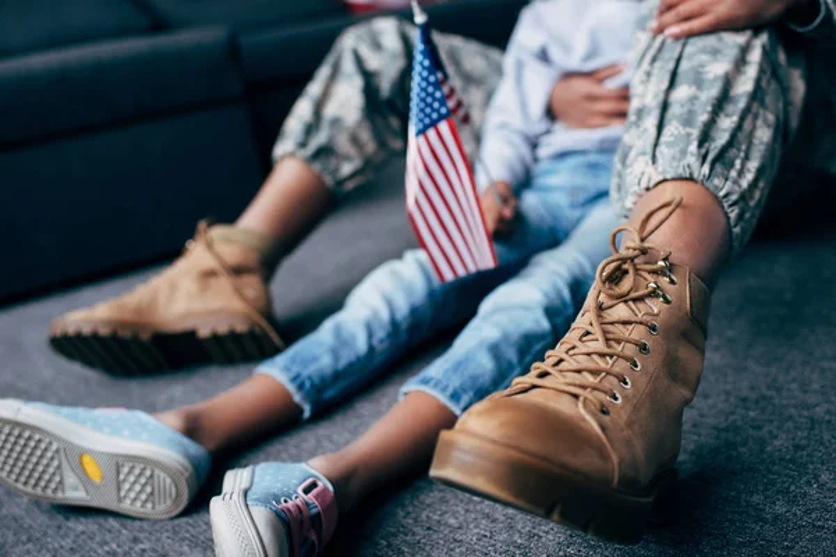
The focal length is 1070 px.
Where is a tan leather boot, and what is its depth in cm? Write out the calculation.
Location: (595, 403)
Edges: (523, 508), (679, 202)
Apparent span = sqrt((679 - 523)^2 + (508 - 202)^2) = 343 px
Actual span: about 26.1 cm
Distance from the camera = focal length * actual span / apparent span = 1070 * 26.1 / 343 = 81.4 cm
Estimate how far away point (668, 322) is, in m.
0.86
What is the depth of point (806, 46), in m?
1.05
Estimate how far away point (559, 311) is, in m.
1.07
